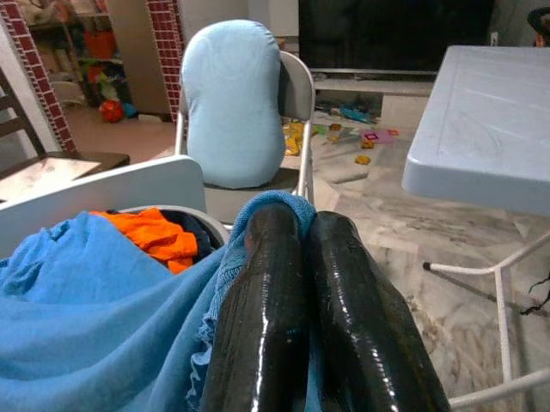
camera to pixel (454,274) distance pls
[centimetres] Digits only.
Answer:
122.9
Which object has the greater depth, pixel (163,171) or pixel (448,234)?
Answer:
pixel (448,234)
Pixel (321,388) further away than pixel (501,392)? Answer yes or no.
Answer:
No.
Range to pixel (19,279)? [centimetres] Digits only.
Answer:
40.2
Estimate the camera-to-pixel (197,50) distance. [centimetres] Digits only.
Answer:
97.5
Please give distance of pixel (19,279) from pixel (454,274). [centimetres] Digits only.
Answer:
125.3
